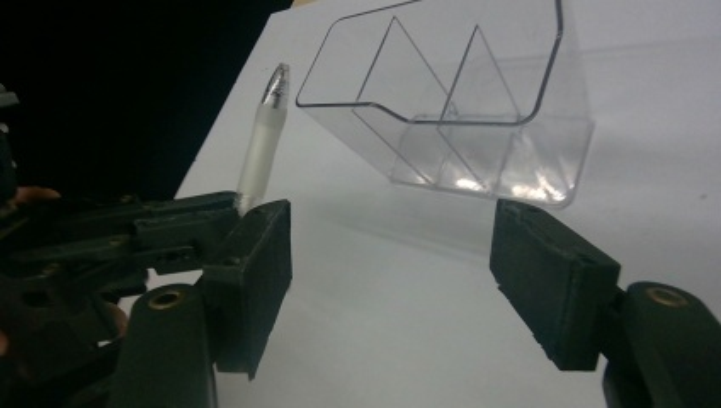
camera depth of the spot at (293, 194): 34.5 cm
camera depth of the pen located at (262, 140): 14.1 cm
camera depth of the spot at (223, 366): 6.9 cm
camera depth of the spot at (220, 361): 6.8 cm
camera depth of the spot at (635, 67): 20.2 cm
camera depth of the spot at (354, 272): 26.7 cm
